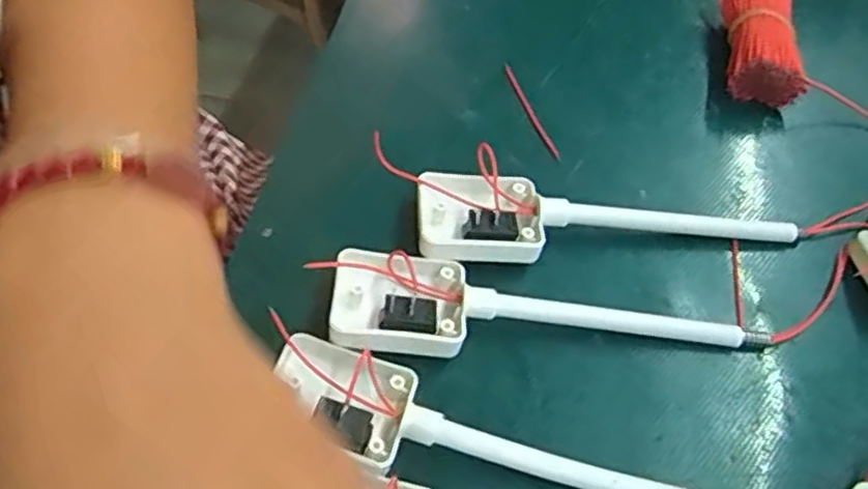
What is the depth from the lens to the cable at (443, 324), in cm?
27.0
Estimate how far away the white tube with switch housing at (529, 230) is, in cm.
29.3
